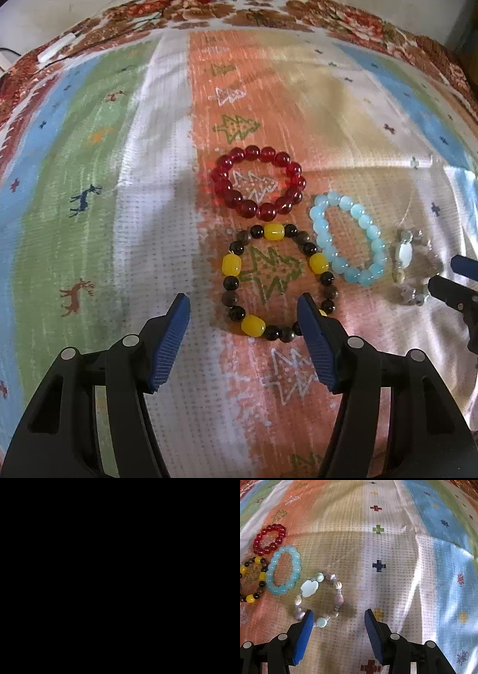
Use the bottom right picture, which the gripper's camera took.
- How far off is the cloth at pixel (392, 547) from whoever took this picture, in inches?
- Roughly 6.3 in.
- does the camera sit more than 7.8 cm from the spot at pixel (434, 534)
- Yep.
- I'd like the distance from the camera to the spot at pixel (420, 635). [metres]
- I'd estimate 0.117 m.
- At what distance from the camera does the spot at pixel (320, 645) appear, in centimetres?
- The camera is 11.4 cm from the spot at pixel (320, 645).
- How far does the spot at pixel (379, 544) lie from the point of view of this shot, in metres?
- About 0.161 m from the camera.
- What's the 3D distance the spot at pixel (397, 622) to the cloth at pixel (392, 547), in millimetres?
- About 93 mm, straight-line.
